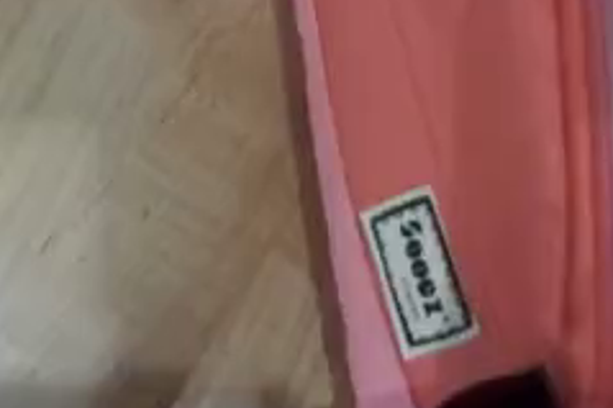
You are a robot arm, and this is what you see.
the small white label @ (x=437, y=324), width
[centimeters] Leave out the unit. 1.5
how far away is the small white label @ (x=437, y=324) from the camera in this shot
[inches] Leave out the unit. 7.9
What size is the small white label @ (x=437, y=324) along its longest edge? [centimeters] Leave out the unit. 3.4
